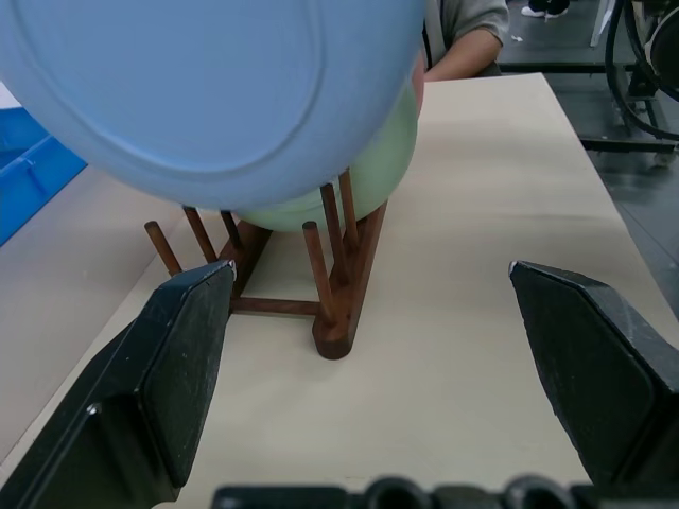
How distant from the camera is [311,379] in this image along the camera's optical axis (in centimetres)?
24.8

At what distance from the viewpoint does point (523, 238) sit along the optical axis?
319mm

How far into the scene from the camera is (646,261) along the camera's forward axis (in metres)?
0.285

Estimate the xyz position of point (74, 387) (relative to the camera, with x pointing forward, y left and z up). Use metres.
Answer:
(0.060, 0.038, -0.019)

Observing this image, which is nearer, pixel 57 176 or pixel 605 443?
pixel 605 443

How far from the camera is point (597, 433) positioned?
0.232ft

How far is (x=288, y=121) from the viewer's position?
0.175m

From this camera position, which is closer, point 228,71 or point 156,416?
point 156,416

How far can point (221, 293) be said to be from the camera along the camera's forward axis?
9.3 centimetres

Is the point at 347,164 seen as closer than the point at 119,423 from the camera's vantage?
No

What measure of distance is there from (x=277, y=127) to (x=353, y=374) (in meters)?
0.147

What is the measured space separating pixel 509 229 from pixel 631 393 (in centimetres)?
28.4

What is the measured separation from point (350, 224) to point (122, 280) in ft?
0.640

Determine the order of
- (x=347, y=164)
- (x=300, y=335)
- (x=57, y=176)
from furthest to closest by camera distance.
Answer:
(x=57, y=176)
(x=300, y=335)
(x=347, y=164)

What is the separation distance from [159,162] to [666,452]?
0.680 ft

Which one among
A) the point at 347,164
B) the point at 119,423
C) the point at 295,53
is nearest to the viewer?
the point at 119,423

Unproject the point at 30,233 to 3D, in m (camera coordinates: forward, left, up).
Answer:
(0.428, 0.319, 0.023)

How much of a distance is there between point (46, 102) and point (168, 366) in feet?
0.590

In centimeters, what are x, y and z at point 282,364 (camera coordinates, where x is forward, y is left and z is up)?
(25.8, 3.4, -6.7)

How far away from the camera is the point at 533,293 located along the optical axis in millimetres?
92

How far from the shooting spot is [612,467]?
0.068 m

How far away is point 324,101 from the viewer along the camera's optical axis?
166 mm

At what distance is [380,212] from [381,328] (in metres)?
0.114
